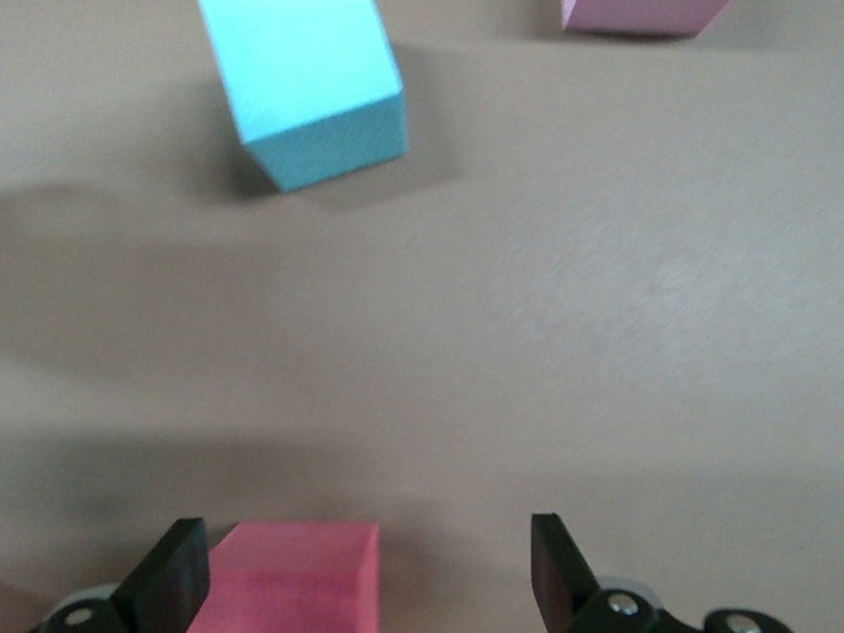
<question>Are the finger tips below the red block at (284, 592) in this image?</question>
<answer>No.</answer>
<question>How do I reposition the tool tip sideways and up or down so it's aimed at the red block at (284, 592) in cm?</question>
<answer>2.9 cm left and 2.8 cm down.</answer>
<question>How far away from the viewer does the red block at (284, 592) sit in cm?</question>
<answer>17.7 cm.</answer>
